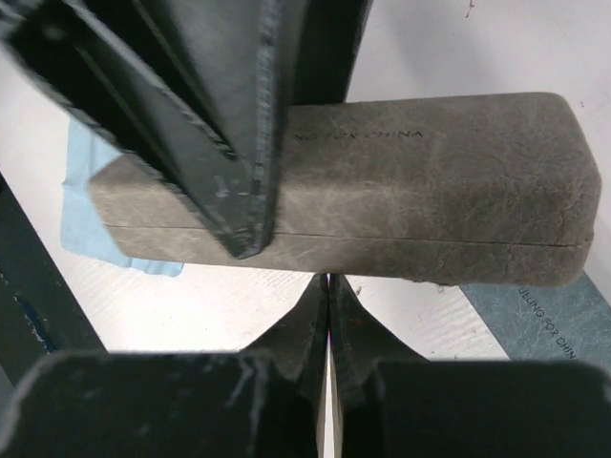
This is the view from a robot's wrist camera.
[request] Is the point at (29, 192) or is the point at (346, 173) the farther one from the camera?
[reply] point at (29, 192)
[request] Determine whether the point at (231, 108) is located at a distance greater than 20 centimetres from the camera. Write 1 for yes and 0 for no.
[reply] 0
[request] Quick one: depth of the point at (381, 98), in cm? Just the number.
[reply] 29.1
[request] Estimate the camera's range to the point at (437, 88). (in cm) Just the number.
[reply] 27.8
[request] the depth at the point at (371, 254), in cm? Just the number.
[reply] 12.2
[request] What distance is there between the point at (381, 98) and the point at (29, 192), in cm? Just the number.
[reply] 33.8
